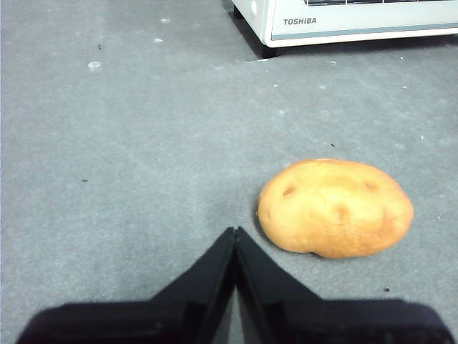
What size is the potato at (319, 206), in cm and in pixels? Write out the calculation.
Actual size: about 9.3 cm
Opposite edges: (258, 198), (412, 219)
Size in pixels = sqrt((412 - 258)^2 + (219 - 198)^2) = 155 px
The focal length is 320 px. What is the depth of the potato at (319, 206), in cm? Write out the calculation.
Depth = focal length * actual size / size in pixels = 320 * 9.3 / 155 = 19.2 cm
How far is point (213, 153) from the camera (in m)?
0.291
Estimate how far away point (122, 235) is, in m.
0.228
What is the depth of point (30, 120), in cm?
31.2
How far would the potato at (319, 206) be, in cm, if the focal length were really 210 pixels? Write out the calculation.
Depth = focal length * actual size / size in pixels = 210 * 9.3 / 155 = 12.6 cm
